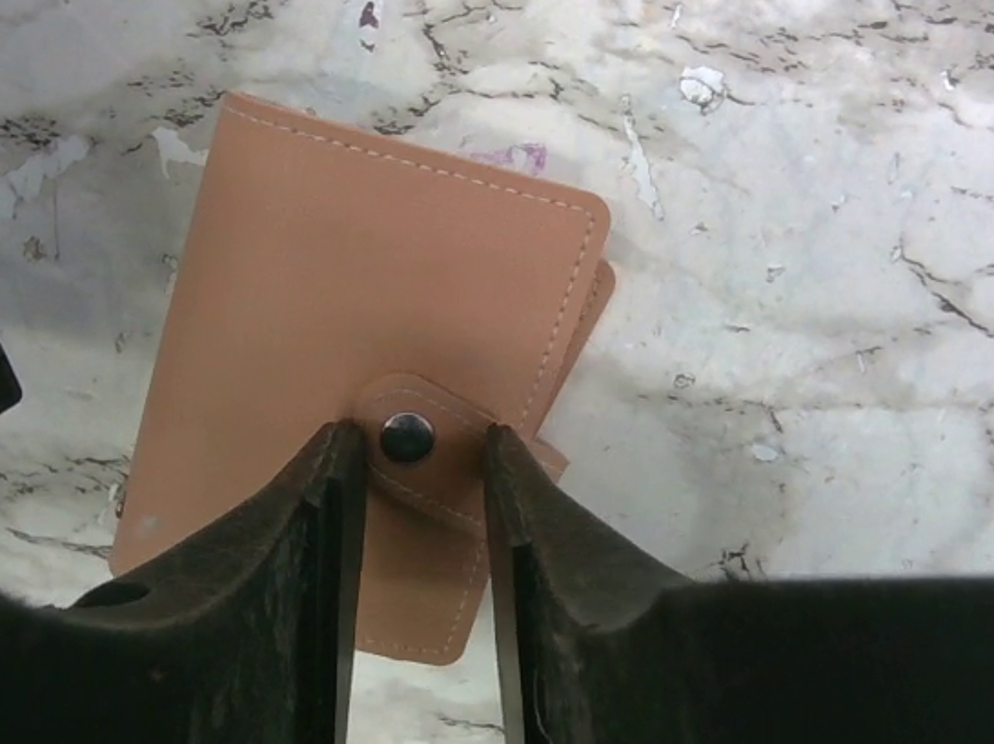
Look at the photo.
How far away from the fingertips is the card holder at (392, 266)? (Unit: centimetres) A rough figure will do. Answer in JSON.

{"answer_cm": 3}

